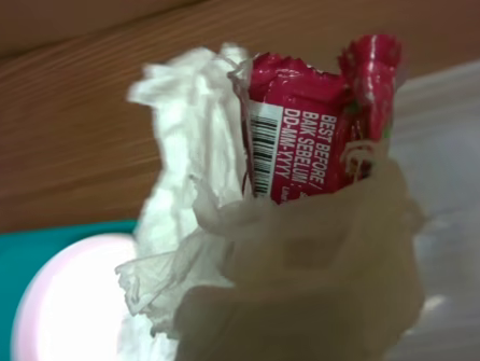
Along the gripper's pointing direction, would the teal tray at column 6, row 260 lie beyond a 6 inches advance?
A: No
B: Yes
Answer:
B: Yes
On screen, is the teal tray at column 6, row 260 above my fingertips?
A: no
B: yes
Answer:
B: yes
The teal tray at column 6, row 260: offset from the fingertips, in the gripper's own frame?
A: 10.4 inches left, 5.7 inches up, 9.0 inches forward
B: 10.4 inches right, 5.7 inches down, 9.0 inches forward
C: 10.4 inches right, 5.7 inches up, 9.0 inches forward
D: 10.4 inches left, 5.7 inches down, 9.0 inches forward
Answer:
D: 10.4 inches left, 5.7 inches down, 9.0 inches forward
